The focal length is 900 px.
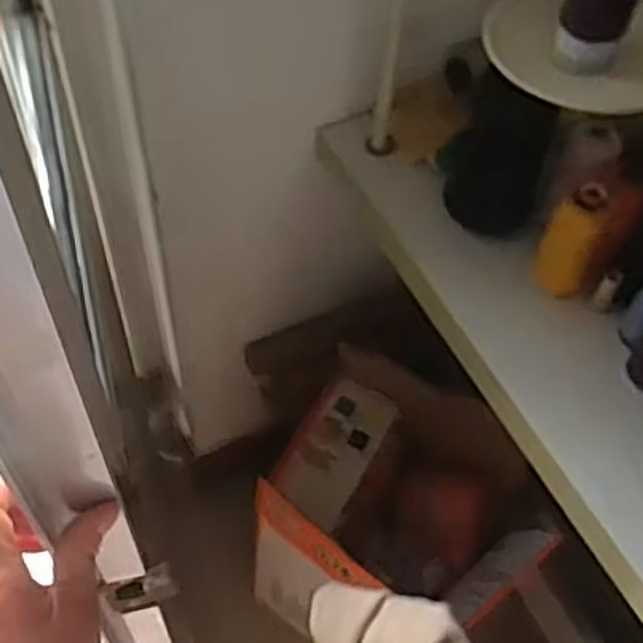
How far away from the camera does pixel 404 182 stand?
90.8 centimetres

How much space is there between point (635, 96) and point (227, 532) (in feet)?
3.228

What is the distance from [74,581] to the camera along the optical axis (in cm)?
37.1

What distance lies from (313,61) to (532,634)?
0.789m

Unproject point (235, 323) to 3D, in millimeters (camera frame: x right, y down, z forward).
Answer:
(-119, 2, 1197)

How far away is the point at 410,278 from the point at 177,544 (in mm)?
640

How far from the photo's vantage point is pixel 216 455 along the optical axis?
1425 mm

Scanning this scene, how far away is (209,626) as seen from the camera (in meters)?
1.272

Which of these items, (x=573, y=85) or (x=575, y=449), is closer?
(x=573, y=85)

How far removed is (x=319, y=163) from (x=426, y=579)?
0.499m

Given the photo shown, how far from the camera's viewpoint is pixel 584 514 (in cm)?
75.6

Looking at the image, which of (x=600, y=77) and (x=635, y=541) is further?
(x=635, y=541)

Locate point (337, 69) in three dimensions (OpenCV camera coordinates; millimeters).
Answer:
(12, -253, 910)

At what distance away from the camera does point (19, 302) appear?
261 millimetres

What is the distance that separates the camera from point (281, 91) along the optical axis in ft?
3.060

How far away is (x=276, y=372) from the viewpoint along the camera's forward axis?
1.224 m

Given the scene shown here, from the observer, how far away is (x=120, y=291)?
1.191 meters

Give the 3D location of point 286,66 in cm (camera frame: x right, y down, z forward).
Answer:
(-3.9, -25.8, 91.1)

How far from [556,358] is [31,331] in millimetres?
601

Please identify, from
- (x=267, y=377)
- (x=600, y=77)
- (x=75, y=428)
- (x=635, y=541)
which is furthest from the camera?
(x=267, y=377)

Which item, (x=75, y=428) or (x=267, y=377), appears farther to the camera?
(x=267, y=377)

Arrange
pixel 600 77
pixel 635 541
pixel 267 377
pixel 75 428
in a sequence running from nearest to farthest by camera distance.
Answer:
pixel 75 428 → pixel 600 77 → pixel 635 541 → pixel 267 377

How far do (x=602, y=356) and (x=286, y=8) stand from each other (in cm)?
43.4
